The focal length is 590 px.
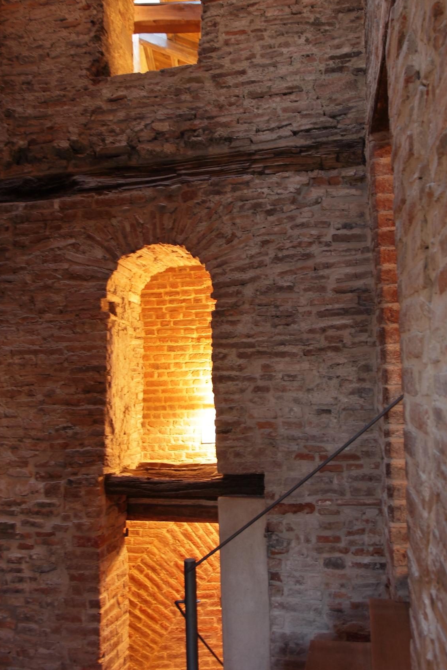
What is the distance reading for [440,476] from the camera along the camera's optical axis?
171 cm

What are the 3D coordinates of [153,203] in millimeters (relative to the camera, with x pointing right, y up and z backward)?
(-547, 1032, -4584)

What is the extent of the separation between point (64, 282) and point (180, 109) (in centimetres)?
166

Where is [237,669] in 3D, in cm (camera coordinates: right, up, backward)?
(9, -224, -413)

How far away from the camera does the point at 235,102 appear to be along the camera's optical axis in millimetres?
4552

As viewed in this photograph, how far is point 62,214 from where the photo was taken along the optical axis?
476cm

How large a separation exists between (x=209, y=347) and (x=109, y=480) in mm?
2923

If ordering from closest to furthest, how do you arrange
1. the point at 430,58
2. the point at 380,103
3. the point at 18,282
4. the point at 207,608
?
the point at 430,58 < the point at 380,103 < the point at 18,282 < the point at 207,608

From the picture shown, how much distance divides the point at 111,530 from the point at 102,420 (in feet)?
2.86

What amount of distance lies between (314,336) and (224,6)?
2.78 metres

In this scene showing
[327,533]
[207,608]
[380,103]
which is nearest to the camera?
[380,103]

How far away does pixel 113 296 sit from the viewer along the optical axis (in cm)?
480

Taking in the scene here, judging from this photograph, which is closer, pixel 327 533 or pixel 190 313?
pixel 327 533

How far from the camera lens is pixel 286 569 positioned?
4.10 m

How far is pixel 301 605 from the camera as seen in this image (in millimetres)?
4061

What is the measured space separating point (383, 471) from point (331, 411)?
0.53 m

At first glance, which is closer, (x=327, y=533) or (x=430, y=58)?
(x=430, y=58)

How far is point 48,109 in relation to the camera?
491 centimetres

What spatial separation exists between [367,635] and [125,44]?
525cm

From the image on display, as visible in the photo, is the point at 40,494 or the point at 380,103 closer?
the point at 380,103

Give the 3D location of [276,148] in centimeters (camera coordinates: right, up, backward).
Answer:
(40, 142, -440)

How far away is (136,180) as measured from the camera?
15.3 ft

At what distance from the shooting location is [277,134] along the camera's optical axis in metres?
4.43
